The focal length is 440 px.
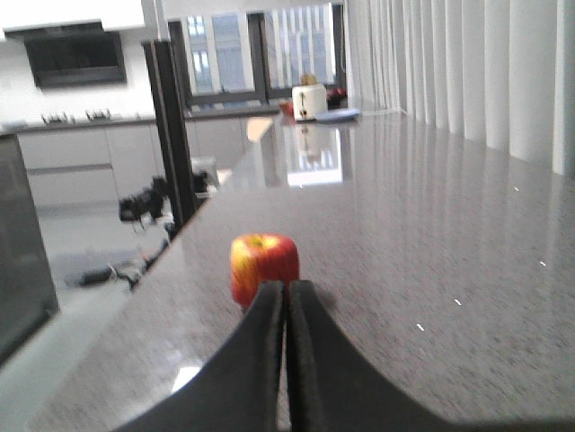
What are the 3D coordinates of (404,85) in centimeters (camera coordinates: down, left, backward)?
(-53.8, -55.3, -208.3)

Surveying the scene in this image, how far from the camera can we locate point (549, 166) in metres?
0.89

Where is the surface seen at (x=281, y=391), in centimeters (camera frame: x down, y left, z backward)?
(13.6, 0.4, -31.8)

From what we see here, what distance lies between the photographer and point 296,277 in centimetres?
41.0

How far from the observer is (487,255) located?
0.50 metres

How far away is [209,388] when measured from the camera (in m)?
0.07

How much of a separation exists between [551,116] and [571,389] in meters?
0.73

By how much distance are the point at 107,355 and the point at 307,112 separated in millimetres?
1975

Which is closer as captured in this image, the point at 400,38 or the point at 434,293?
the point at 434,293

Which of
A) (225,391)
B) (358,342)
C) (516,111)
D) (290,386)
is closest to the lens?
(225,391)

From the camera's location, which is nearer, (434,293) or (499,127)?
(434,293)

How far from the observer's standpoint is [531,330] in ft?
1.16

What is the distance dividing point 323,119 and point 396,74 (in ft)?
1.35

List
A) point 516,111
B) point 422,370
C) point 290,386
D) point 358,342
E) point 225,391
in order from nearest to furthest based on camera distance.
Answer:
point 225,391 < point 290,386 < point 422,370 < point 358,342 < point 516,111

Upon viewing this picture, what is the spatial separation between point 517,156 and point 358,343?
2.599ft

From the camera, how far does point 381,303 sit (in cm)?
41.5

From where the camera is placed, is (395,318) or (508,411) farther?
(395,318)

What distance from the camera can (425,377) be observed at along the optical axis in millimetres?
310

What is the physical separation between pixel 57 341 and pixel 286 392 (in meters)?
2.15

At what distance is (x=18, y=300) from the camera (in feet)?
6.88

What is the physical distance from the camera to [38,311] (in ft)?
7.37

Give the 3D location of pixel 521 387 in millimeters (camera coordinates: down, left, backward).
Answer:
(123, -154, -293)

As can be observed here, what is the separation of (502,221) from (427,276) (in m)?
0.21
